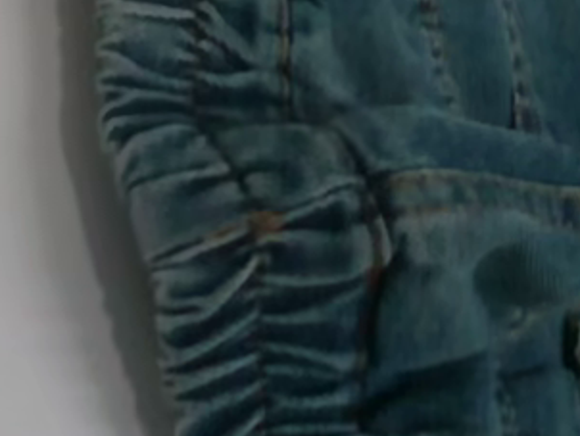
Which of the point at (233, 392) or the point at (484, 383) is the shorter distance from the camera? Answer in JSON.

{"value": "point at (233, 392)"}

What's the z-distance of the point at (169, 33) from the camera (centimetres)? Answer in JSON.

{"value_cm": 22.7}

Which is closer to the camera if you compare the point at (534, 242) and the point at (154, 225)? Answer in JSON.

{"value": "point at (154, 225)"}

